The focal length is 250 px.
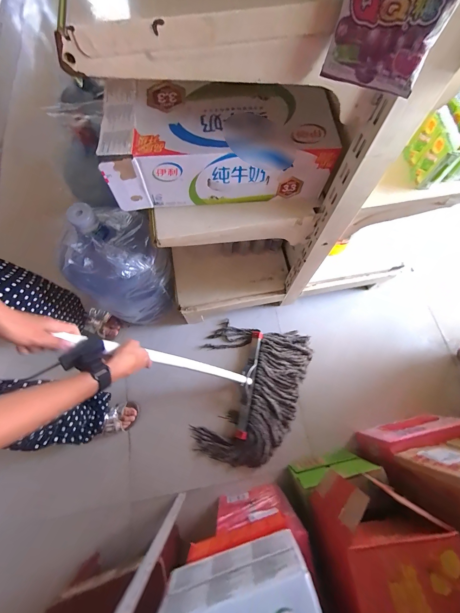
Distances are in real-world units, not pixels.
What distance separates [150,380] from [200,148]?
2.620 feet

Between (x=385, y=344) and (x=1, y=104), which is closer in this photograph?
(x=385, y=344)

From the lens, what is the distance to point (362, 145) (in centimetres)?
36.6

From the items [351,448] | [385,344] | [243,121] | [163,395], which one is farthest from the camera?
[385,344]

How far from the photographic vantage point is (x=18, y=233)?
145.9 cm

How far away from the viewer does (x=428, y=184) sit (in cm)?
51.4

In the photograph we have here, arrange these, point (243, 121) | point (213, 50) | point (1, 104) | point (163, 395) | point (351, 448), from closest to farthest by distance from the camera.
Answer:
point (213, 50)
point (243, 121)
point (351, 448)
point (163, 395)
point (1, 104)

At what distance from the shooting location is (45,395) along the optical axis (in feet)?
1.17

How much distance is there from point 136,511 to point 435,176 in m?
1.20

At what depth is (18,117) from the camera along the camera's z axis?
1464mm

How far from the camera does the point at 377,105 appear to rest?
32.8 cm

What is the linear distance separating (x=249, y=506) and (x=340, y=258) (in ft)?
2.73

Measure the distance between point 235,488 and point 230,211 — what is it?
0.90 metres

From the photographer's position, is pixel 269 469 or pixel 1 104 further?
pixel 1 104

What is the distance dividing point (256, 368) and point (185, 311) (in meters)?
0.33

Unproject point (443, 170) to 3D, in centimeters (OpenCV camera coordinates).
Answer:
(40.5, -25.9, 47.7)

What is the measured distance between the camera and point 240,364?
3.153 feet

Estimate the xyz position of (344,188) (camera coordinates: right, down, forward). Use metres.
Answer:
(0.198, -0.205, 0.436)

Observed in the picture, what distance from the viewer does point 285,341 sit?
94.9 centimetres

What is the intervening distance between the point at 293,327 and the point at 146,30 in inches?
36.62

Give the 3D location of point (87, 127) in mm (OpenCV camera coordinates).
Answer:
(-392, -492, 689)

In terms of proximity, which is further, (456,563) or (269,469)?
(269,469)

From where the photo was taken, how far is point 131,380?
3.068 feet
